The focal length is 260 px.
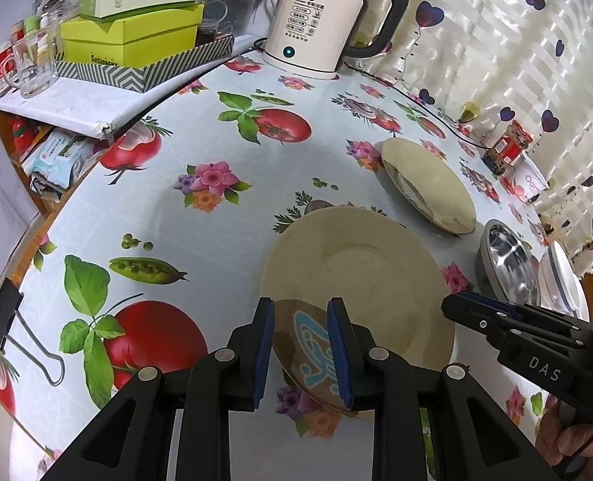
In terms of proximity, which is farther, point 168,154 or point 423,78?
point 423,78

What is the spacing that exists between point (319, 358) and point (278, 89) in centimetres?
33.2

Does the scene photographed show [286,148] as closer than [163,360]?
No

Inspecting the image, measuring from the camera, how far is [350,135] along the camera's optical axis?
0.293 metres

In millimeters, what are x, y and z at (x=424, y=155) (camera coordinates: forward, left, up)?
(302, -172, 115)

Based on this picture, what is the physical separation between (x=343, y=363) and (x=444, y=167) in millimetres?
328

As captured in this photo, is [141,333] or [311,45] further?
[311,45]

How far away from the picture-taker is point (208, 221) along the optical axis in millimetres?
178

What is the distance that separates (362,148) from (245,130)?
0.139m

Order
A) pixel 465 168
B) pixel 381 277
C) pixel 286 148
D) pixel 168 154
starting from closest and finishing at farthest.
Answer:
pixel 381 277 → pixel 168 154 → pixel 286 148 → pixel 465 168

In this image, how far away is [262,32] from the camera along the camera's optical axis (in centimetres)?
47.1

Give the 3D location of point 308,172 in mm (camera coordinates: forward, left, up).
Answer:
(233, -11, 63)

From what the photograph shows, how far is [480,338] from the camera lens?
7.53 inches

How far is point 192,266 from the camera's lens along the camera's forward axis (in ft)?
0.515

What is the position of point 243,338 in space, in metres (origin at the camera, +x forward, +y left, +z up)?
(0.089, 0.020, -0.036)

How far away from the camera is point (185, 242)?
0.538ft

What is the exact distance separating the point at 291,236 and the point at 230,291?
52 millimetres

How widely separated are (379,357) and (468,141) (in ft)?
2.118

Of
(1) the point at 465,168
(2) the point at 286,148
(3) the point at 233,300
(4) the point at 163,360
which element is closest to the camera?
(4) the point at 163,360

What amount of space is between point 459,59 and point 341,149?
432 mm

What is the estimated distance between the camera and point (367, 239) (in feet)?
0.602

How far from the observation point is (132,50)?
0.212 metres

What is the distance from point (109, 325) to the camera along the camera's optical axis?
4.73 inches
